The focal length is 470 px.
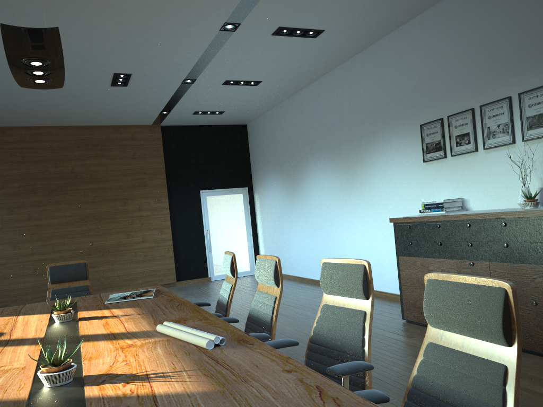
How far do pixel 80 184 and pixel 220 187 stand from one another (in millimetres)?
3136

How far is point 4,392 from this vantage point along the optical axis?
185cm

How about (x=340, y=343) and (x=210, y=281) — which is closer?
(x=340, y=343)

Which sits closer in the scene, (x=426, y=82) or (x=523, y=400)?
(x=523, y=400)

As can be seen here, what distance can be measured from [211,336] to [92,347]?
700 millimetres

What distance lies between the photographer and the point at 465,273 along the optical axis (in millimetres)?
4597

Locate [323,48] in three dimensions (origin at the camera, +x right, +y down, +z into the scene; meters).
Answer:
(0.75, -2.53, 6.73)

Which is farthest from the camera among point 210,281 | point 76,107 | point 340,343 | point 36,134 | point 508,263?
point 210,281

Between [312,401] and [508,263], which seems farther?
[508,263]

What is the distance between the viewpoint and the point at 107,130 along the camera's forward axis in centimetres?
1022

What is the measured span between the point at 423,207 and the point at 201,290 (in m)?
5.46

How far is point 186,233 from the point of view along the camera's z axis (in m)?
11.0

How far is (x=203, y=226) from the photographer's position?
36.5ft

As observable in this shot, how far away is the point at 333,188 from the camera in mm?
8124

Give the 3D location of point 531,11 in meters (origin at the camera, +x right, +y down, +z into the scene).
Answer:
(2.49, -2.04, 4.49)

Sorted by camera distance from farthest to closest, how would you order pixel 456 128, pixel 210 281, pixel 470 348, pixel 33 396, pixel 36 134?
pixel 210 281, pixel 36 134, pixel 456 128, pixel 33 396, pixel 470 348

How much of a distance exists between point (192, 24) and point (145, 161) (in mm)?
5459

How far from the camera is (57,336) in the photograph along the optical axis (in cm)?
281

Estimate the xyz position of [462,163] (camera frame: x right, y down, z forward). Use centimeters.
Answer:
(221, -72, 545)

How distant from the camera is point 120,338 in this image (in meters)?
2.59

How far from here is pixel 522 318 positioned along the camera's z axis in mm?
4052

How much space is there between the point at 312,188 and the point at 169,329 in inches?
258

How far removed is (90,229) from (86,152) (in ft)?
5.41
